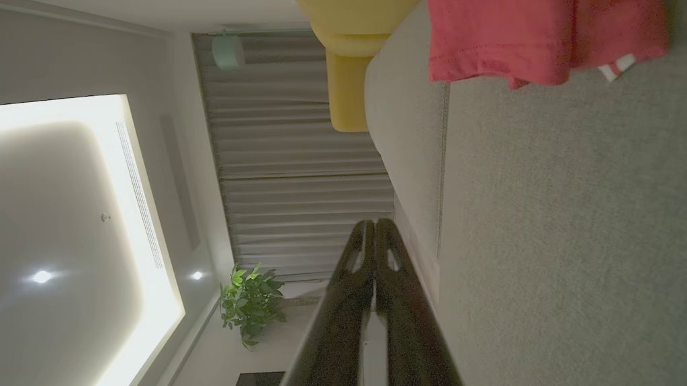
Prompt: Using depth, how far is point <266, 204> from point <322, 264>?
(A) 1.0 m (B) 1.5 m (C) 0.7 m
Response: (A)

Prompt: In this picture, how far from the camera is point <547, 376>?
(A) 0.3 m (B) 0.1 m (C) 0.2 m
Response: (C)

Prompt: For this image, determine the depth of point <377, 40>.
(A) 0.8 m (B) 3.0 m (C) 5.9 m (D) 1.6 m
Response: (D)

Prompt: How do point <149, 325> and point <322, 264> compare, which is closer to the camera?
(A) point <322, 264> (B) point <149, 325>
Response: (B)

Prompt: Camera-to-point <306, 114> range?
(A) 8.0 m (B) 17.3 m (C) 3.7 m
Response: (C)

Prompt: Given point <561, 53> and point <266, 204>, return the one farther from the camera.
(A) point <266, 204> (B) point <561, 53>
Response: (A)

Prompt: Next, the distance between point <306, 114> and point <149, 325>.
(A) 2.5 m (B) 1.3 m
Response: (A)

